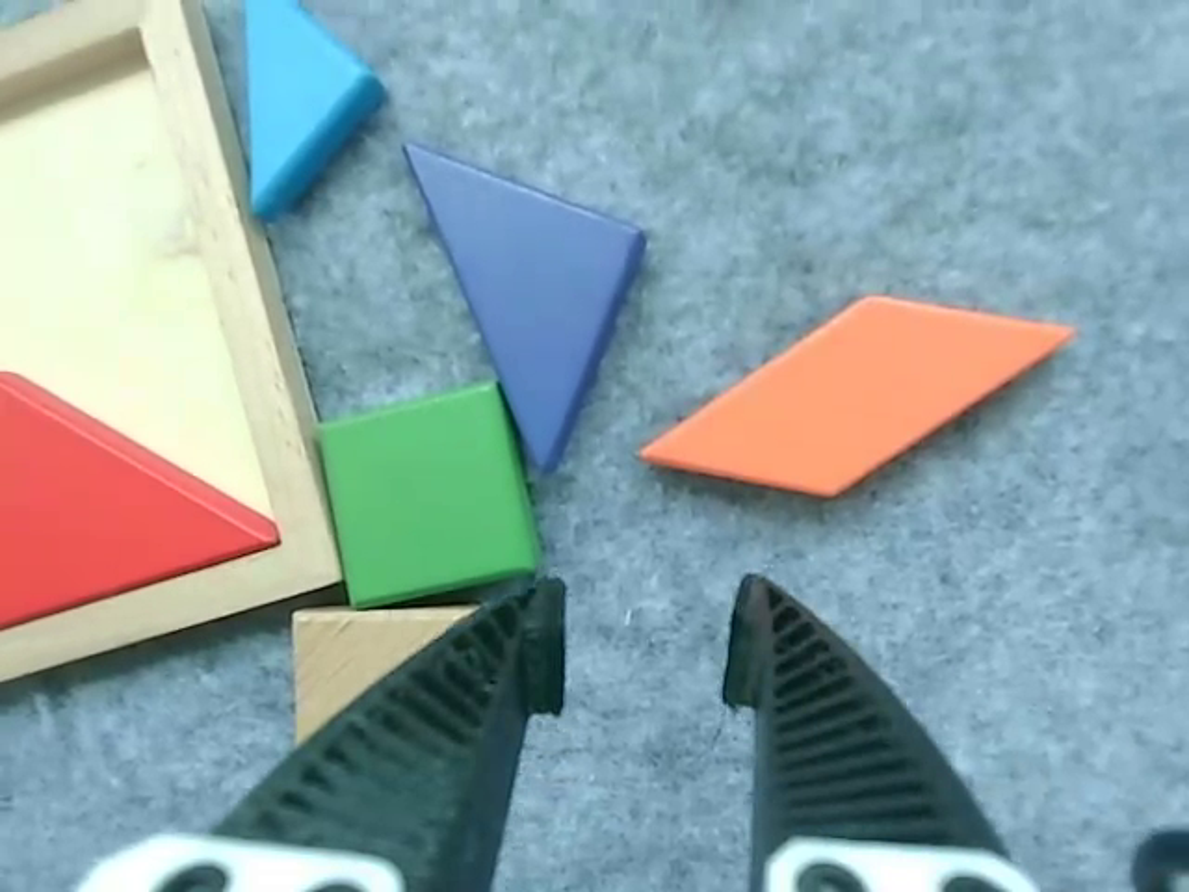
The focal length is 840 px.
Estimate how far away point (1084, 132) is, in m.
0.153
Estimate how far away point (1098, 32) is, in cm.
15.3
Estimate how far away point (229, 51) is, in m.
0.172
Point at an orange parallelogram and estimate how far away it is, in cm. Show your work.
Pixel: (857, 393)
Edges: (815, 330), (898, 455)
Size in the image = sqrt((898 - 815)**2 + (455 - 330)**2) = 150 px
Physical size ~ 2.7 cm
Distance = focal length * physical size / size in the image = 840 * 2.7 / 150 = 15.1 cm
